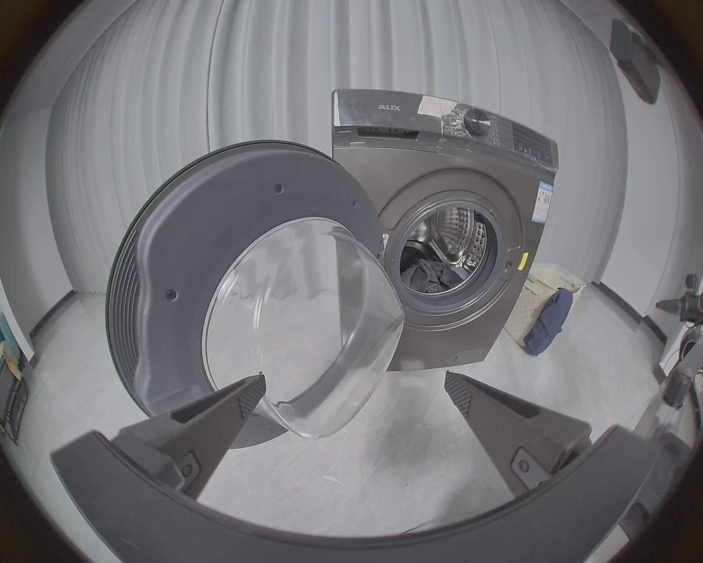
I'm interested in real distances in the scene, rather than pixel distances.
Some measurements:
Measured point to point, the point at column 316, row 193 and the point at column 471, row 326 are 60.5 centimetres apart.
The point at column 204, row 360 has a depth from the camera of 14.0 centimetres.
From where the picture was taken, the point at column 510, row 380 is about 57.7 centimetres away.
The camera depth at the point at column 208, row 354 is 14.3 centimetres.
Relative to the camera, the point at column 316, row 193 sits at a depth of 19.8 centimetres.
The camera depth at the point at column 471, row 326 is 55.0 centimetres.
